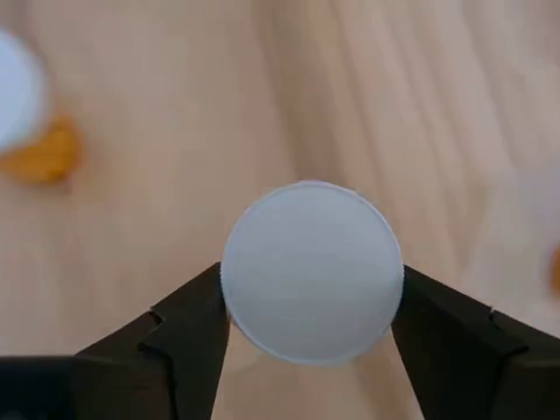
Query: Of the spot at pixel (554, 345) and the spot at pixel (183, 186), which is a longer way from the camera?
Result: The spot at pixel (183, 186).
Query: What's the camera depth reading for the spot at pixel (14, 310)?
Result: 193mm.
Query: Please give distance of the spot at pixel (70, 310) from the spot at pixel (25, 272).
Result: 31mm.
Query: Give the depth of the spot at pixel (25, 272) relative to the camera.
Result: 196mm.
Query: The spot at pixel (14, 310) is how far from the spot at pixel (554, 345)?
Result: 227mm.
Query: I need to know: is the spot at pixel (252, 158) over 600mm from the camera?
Result: Nope.
Query: Please tell me the depth of the spot at pixel (70, 310) as seen from the camera.
Result: 199mm.
